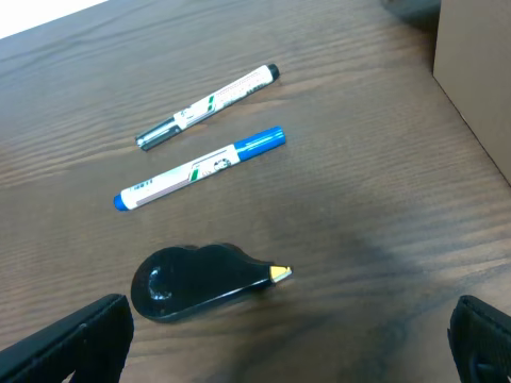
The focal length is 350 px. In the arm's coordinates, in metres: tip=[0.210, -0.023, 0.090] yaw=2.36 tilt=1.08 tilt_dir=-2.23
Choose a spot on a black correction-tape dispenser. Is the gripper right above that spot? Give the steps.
Black correction-tape dispenser: at (190, 278)
Where the gripper would land: (330, 368)
Error right in the picture ≈ -0.078 m
Error up in the picture ≈ 0.048 m
Picture right, in the arm's axes = (cos(yaw), sin(yaw)) = (cos(2.36), sin(2.36)) = (-0.710, 0.704)
Picture up, in the arm's axes = (-sin(yaw), cos(yaw)) = (-0.704, -0.710)
Move = error right · picture right + error up · picture up = -0.078 · (-0.710, 0.704) + 0.048 · (-0.704, -0.710) = (0.022, -0.089) m
Target = tip + move = (0.210, -0.023) + (0.022, -0.089) = (0.232, -0.112) m
Length of the move = √(0.022² + (-0.089)²) = 0.092 m
Lined up (within 0.02 m)? 0.092 ≥ 0.02, so no
